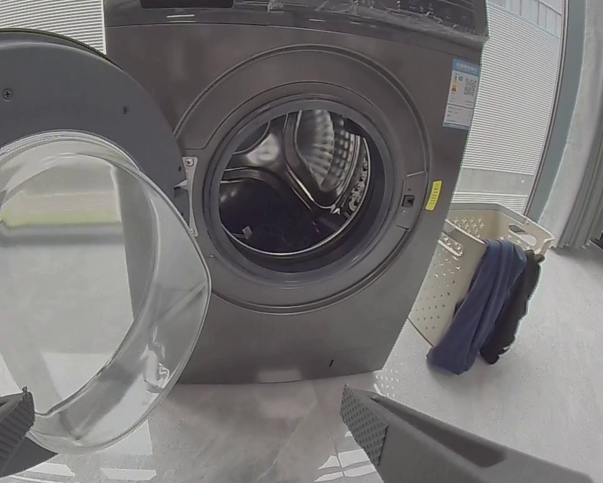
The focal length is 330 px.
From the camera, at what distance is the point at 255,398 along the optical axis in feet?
2.304

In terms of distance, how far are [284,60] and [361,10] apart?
5.04 inches

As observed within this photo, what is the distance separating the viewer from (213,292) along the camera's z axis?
0.556m

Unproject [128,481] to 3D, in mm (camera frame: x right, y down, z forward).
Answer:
(-275, 449, 457)

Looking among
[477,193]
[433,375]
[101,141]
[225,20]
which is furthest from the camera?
[477,193]

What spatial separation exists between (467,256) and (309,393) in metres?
0.499

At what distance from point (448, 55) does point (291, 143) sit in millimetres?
392

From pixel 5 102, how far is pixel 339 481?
0.760 meters

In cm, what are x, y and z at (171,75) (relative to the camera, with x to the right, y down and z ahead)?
(-15.6, -21.8, 36.8)

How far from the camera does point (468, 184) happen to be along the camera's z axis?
1747 mm

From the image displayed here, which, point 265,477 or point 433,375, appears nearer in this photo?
point 265,477

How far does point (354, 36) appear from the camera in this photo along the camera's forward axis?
1.377 feet

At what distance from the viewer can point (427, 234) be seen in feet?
2.091

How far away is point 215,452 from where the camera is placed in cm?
56.6

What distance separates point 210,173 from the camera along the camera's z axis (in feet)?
1.485

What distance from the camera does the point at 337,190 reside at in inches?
34.19

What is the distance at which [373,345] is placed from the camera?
0.761m

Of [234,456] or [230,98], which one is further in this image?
[234,456]

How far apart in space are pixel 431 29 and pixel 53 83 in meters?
0.503

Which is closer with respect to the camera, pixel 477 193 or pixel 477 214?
pixel 477 214

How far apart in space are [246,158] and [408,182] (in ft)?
1.173

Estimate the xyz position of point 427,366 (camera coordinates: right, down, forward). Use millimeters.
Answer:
(357, 331, 891)

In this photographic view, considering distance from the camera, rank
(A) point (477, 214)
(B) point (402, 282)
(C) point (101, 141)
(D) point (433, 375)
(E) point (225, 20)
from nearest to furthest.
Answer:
(C) point (101, 141)
(E) point (225, 20)
(B) point (402, 282)
(D) point (433, 375)
(A) point (477, 214)
